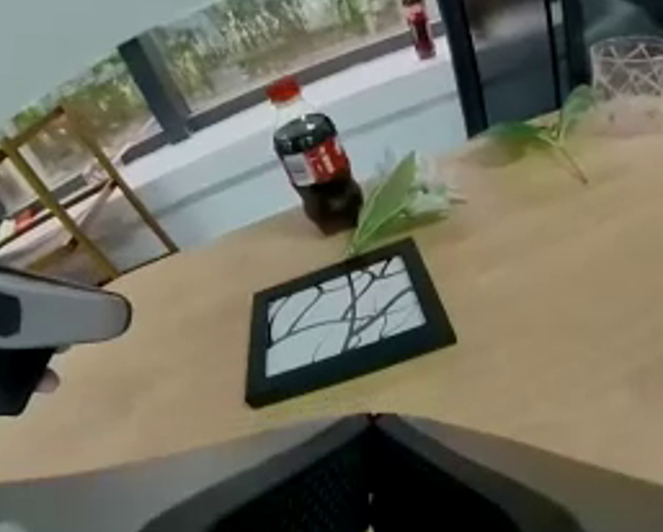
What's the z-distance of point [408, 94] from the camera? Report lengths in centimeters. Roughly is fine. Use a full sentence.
From the viewpoint of this photo, point [408, 94] is 93 cm away.

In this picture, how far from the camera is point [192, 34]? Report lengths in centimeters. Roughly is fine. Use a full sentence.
In camera coordinates, point [192, 34] has a depth of 106 cm.

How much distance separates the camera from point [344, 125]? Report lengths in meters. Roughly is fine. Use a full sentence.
The estimated depth of point [344, 125] from the camera is 0.97 m.

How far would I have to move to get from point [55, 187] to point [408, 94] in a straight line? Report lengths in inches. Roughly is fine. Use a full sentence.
Going straight from point [55, 187] to point [408, 94] covers 51 in.

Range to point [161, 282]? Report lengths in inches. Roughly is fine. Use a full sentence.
The distance from the camera to point [161, 282] is 18 in.

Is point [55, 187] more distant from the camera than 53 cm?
yes

